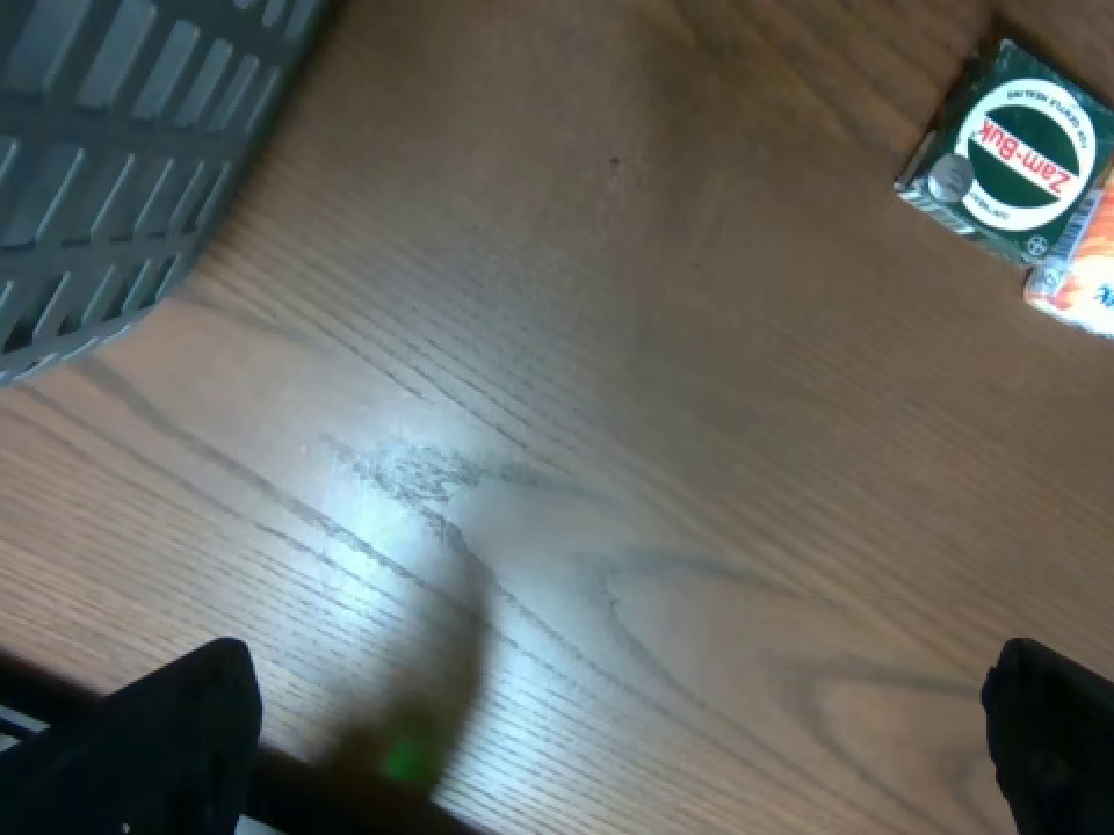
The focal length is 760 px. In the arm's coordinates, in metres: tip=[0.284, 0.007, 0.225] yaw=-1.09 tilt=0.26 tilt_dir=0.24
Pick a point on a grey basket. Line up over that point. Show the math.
Grey basket: pixel (70, 112)
Going straight down, the gripper lands at: (580, 386)
Offset right in the picture ≈ -0.113 m
Offset up in the picture ≈ 0.084 m
Picture right, in the arm's axes = (cos(yaw), sin(yaw)) = (cos(-1.09), sin(-1.09)) = (0.462, -0.887)
Picture up, in the arm's axes = (-sin(yaw), cos(yaw)) = (0.887, 0.462)
Move = offset right · picture right + offset up · picture up = -0.113 · (0.462, -0.887) + 0.084 · (0.887, 0.462) = (0.022, 0.139) m
New position = tip + move = (0.284, 0.007) + (0.022, 0.139) = (0.306, 0.146) m
Distance to move = √(0.022² + 0.139²) = 0.141 m
Already lined up (within 0.02 m)? 0.141 ≥ 0.02, so no
